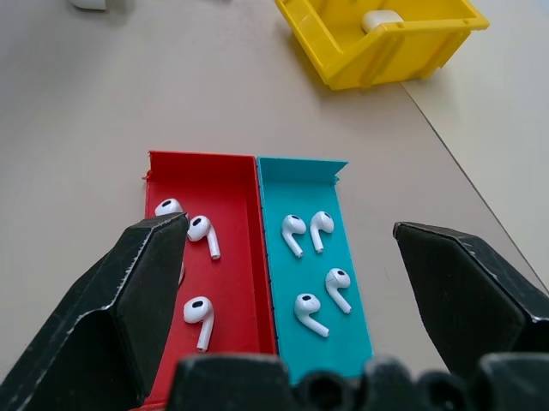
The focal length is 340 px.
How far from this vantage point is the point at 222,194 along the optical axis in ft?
0.793

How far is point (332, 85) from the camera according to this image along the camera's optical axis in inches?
12.28

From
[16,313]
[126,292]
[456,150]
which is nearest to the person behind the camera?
[126,292]

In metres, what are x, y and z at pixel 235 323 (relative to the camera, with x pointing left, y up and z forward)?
(0.021, -0.071, 0.203)

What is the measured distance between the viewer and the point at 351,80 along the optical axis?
32.0 centimetres

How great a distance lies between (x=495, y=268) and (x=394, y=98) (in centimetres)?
32.1

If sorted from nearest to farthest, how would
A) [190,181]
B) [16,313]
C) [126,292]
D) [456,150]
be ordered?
[126,292] < [16,313] < [190,181] < [456,150]

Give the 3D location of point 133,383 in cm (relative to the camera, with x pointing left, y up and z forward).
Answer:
(2.7, -3.5, 6.6)

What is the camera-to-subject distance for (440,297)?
0.261 ft

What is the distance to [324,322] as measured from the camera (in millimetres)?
219

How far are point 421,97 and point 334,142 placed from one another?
13.8cm

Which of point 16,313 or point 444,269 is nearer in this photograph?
point 444,269

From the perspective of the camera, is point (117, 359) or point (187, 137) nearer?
point (117, 359)

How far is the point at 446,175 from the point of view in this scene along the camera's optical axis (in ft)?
1.025

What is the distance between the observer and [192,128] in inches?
10.48

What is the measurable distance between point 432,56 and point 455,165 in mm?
119

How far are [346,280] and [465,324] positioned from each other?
0.520ft

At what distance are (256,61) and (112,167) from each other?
17.3cm

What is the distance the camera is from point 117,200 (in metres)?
0.222

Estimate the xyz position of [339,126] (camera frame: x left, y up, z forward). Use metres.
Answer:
(-0.063, 0.072, 0.308)

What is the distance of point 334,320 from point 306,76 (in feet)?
0.756

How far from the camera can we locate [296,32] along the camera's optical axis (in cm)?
32.0
